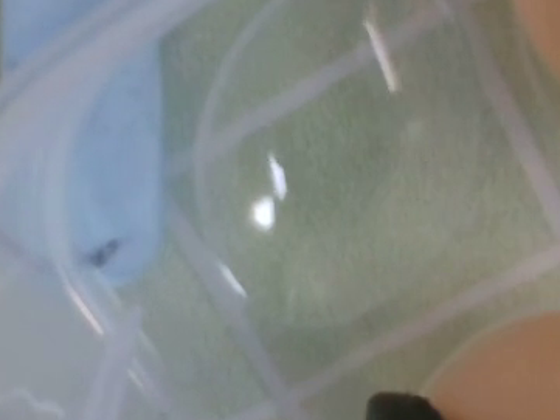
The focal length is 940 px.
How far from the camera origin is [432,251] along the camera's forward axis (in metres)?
0.142

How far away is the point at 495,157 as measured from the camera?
5.46 inches

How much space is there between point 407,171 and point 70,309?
5.5 cm

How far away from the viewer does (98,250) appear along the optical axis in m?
0.128

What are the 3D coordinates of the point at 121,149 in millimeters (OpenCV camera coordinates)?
(-21, -8, 125)

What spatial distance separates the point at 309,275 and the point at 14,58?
5.2cm

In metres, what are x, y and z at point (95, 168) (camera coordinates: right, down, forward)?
(-0.024, -0.006, 0.125)

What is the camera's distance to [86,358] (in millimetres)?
145

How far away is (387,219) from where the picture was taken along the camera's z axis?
0.462 ft

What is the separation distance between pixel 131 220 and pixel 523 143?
0.188 feet

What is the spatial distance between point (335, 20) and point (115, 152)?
1.40 inches

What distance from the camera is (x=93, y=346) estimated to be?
14.4 centimetres

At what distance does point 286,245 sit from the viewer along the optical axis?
0.454 ft

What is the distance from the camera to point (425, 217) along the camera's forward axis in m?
0.141

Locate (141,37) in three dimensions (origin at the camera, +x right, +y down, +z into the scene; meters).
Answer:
(-0.018, -0.023, 0.127)

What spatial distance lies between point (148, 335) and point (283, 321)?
0.021 metres

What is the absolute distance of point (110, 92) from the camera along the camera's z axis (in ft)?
0.410
